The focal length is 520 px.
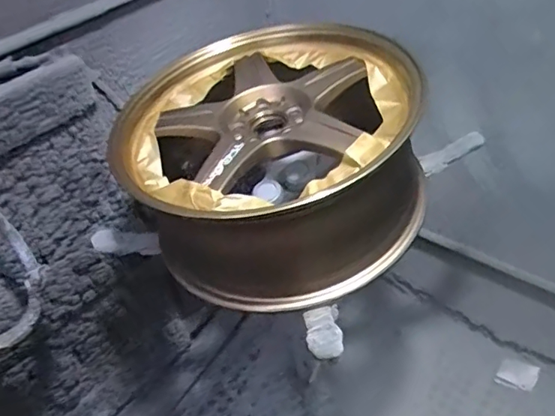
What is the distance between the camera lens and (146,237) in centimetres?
96.0

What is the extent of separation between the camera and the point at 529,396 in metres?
1.461

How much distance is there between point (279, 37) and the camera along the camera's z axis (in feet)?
3.358

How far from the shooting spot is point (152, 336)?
1467 mm

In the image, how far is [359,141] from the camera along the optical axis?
0.735 m

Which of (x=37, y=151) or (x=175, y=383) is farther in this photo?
(x=175, y=383)

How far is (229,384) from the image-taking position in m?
1.553

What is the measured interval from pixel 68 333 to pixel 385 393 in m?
0.899

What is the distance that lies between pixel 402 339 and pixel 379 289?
0.170 metres

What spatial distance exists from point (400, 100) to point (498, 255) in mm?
707

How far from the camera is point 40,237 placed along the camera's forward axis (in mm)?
1017

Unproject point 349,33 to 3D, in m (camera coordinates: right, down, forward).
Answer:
(0.135, -0.328, 0.984)

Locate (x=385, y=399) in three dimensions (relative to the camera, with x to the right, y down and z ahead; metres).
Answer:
(0.315, 0.560, 1.505)

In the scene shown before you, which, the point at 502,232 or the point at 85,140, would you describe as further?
the point at 502,232

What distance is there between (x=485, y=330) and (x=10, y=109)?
1.422m

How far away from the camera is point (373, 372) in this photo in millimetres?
1563

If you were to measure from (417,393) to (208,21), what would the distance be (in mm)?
1190

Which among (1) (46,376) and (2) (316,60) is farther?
(1) (46,376)

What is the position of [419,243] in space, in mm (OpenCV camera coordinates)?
(445, 113, 1617)

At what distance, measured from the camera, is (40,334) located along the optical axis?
3.532 ft

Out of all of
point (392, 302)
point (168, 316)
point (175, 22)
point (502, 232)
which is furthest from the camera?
point (392, 302)

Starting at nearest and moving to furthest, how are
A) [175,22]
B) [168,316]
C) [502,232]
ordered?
[175,22]
[502,232]
[168,316]

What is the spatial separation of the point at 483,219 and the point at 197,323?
91.5 cm
